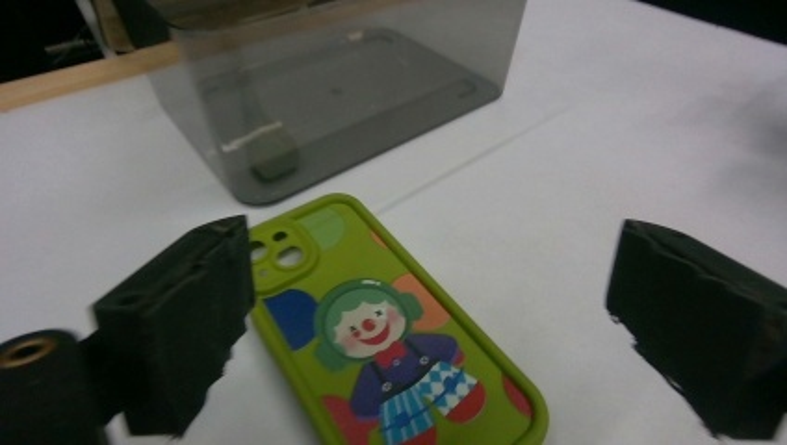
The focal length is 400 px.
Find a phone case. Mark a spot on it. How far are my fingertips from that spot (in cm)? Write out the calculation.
Where the fingertips would meet: pixel (427, 249), depth ≈ 11.4 cm
Phone case: pixel (403, 377), depth ≈ 15.4 cm
Ahead = object depth - fingertip depth = 15.4 - 11.4 = 4.0 cm
Right of the fingertips ≈ -0.6 cm
Down from the fingertips ≈ 5.2 cm
Straight-line distance = sqrt(ahead^2 + right^2 + down^2) = sqrt(4.0^2 + (-0.6)^2 + 5.2^2) = 6.6 cm
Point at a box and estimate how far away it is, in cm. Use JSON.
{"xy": [310, 82], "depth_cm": 19.7}
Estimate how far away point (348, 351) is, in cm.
16.0
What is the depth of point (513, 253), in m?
0.212
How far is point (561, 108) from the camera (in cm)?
31.1
